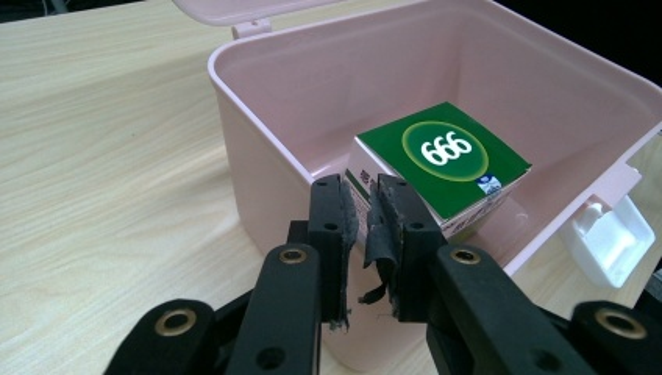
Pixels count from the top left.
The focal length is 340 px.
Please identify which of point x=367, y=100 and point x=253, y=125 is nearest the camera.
Point x=253, y=125 is closer to the camera.
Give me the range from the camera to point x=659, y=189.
Roughly 0.334m.
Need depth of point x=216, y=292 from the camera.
Depth: 0.216m.
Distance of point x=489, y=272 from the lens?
Looks like 0.066m.
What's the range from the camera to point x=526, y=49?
0.240m from the camera.
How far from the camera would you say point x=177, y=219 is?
0.247m from the camera.
